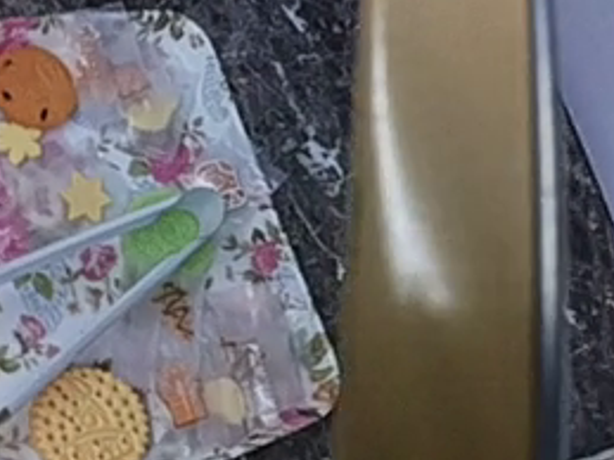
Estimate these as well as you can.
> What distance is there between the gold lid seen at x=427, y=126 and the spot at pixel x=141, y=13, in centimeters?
35.7 cm
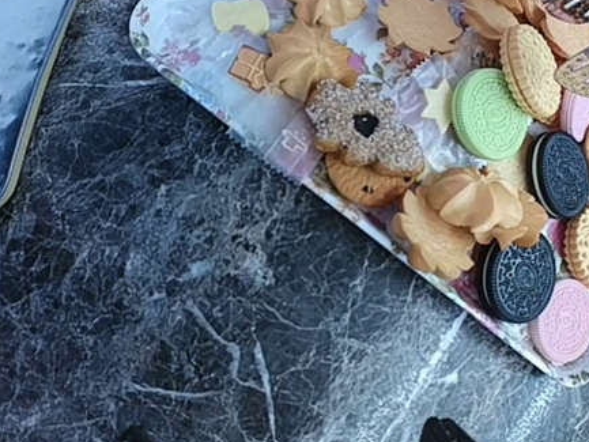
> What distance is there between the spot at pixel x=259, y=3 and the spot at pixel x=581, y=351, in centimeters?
24.3 cm
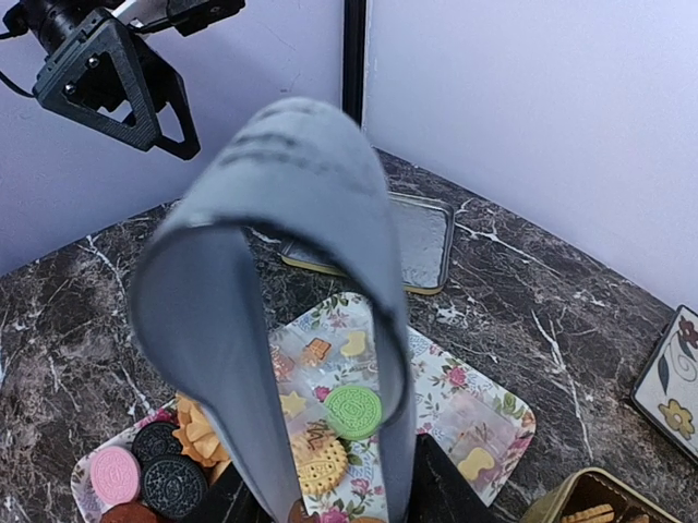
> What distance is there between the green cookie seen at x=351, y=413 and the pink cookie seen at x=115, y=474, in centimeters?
17.7 cm
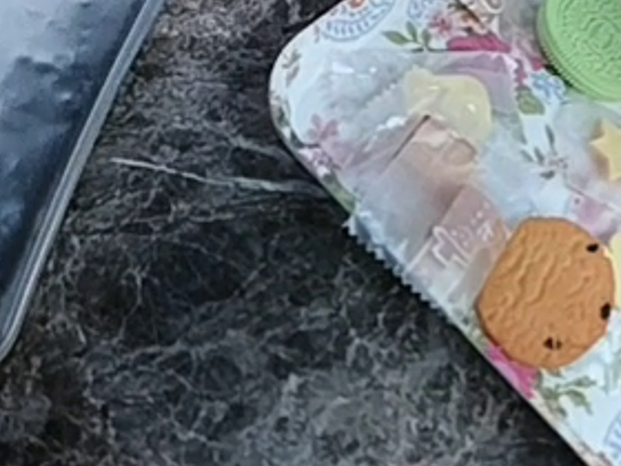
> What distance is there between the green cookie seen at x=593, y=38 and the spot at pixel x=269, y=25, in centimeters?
10.5 cm
